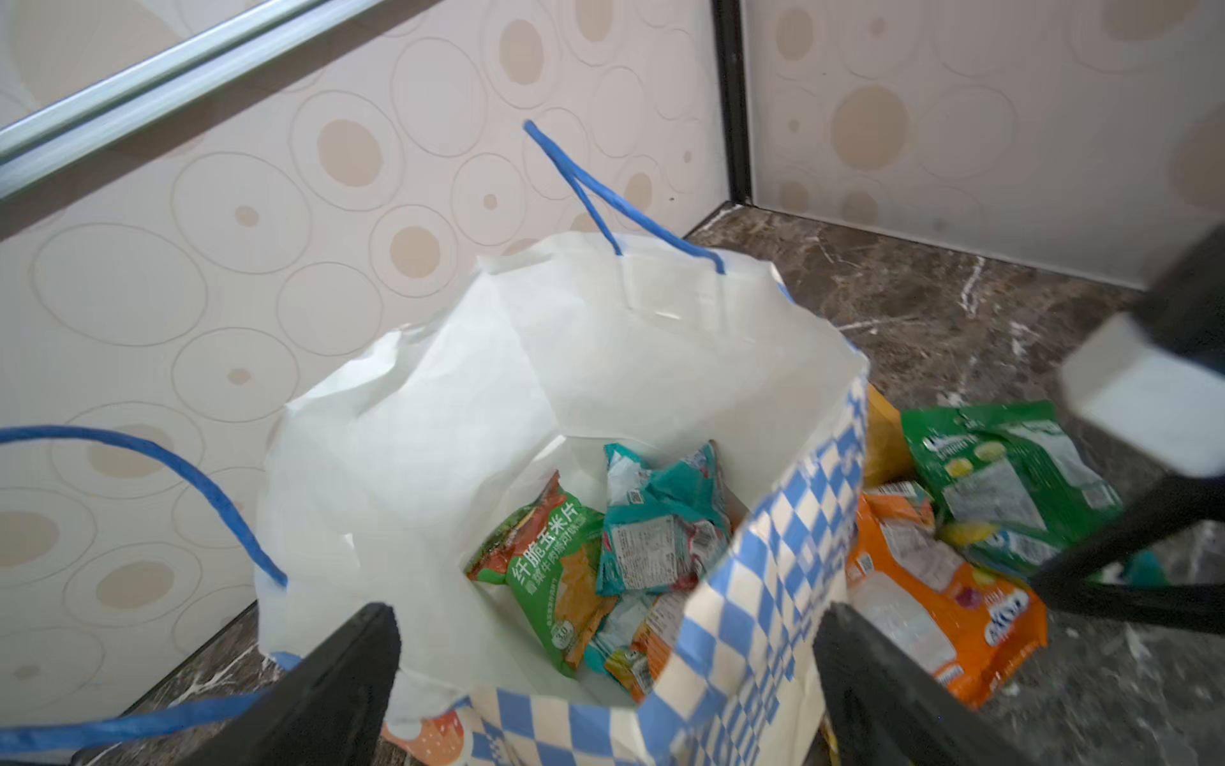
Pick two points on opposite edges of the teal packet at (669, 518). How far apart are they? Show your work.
Physical span ~ 10.6 cm
Opposite edges: (604, 520), (728, 517)
Span in pixels = sqrt((728 - 604)**2 + (520 - 517)**2) = 124 px
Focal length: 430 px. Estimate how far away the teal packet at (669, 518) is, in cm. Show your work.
Depth = focal length * physical span / span in pixels = 430 * 10.6 / 124 = 36.8 cm
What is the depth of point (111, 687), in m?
0.491
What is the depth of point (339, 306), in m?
0.491
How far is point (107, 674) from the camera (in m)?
0.484
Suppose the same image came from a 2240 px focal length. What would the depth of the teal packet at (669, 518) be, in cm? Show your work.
Depth = focal length * physical span / span in pixels = 2240 * 10.6 / 124 = 191.5 cm
